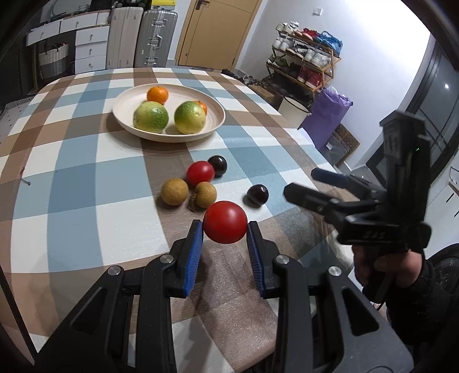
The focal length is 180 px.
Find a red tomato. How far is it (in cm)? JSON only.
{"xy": [224, 221], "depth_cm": 11.4}
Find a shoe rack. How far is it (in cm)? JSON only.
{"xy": [304, 69], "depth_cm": 123.1}
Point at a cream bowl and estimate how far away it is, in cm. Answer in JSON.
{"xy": [217, 114], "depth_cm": 31.2}
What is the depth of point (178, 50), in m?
1.769
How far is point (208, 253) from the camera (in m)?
0.159
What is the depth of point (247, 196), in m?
0.225
